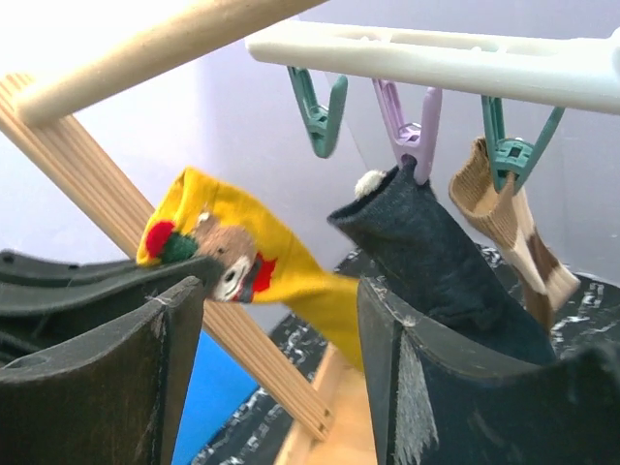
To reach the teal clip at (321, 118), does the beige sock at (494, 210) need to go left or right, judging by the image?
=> left
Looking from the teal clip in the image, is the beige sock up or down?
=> down
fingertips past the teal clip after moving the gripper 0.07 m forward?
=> No
